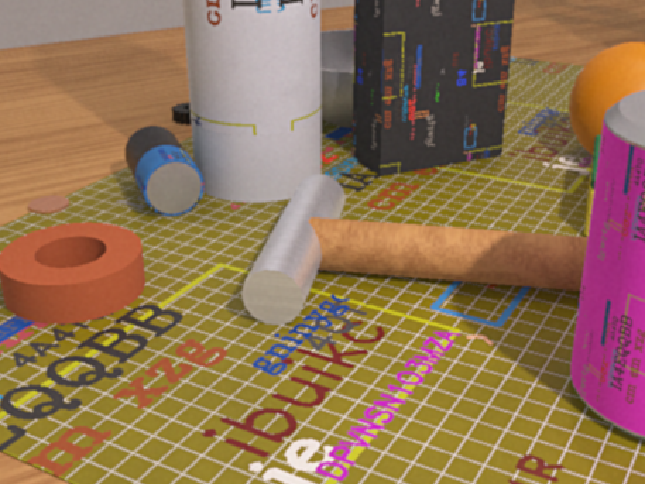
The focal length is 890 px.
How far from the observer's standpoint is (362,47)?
0.53m

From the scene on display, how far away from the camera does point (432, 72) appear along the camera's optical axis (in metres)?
0.52

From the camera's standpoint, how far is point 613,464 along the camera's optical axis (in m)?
0.30

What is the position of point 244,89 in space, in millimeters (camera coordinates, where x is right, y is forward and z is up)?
(-42, 473, 82)

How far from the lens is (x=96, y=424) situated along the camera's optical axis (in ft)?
1.05

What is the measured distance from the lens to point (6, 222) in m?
0.48

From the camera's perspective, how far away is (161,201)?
478 millimetres

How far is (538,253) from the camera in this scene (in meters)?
0.40

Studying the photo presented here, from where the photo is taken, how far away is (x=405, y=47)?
0.51 m

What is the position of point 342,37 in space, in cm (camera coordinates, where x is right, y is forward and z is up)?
(1.5, 67.4, 15.6)

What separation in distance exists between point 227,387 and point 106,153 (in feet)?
0.93
